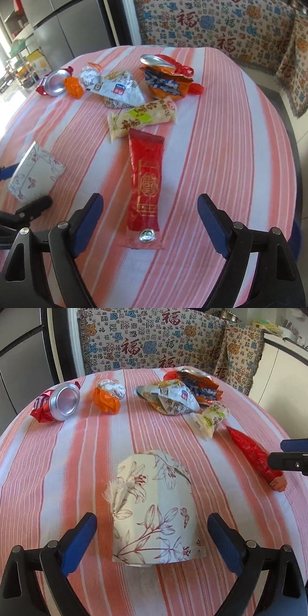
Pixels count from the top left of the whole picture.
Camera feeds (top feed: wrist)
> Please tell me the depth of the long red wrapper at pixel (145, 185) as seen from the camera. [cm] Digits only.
13.0
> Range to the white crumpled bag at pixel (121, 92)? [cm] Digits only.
19.2
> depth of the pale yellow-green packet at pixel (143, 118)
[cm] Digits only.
17.4
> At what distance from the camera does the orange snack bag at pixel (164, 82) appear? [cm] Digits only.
19.5
